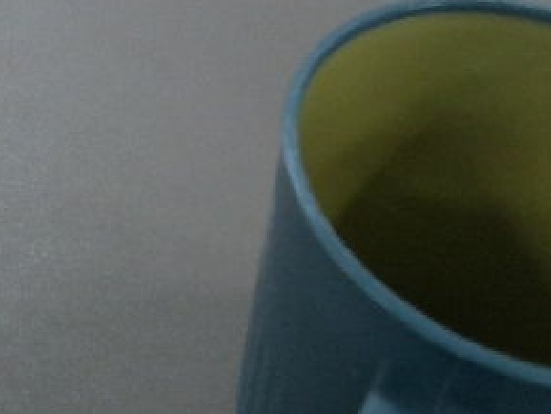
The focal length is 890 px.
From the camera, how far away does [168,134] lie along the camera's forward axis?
0.27m

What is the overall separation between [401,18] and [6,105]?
140mm

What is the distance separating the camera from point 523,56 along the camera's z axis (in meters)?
0.18

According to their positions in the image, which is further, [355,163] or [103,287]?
[103,287]

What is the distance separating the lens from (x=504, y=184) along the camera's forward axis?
0.658 ft

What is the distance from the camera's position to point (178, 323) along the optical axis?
0.22 metres

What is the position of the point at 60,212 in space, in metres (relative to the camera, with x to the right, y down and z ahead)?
(-0.059, 0.002, 0.240)

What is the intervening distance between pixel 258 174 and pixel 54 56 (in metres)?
0.08

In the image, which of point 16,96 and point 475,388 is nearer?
point 475,388

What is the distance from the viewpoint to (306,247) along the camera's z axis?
14.0 centimetres

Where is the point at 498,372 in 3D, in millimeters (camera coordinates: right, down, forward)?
(30, 22, 124)

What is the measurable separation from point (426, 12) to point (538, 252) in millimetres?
64

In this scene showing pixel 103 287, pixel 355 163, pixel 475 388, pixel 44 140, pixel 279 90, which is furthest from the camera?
pixel 279 90

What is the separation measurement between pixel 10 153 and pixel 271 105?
0.270ft

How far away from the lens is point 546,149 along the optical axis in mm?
191

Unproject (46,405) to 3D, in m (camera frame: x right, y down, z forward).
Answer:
(-0.052, 0.045, 0.204)

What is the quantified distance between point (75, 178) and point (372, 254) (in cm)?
8.8

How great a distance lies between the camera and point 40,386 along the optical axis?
0.679 feet

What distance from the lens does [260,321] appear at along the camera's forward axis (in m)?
0.17

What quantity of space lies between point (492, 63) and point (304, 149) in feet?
0.15

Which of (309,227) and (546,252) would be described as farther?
(546,252)

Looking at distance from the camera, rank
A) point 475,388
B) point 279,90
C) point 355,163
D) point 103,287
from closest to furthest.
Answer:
point 475,388 → point 355,163 → point 103,287 → point 279,90

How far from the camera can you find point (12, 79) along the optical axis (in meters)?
0.27
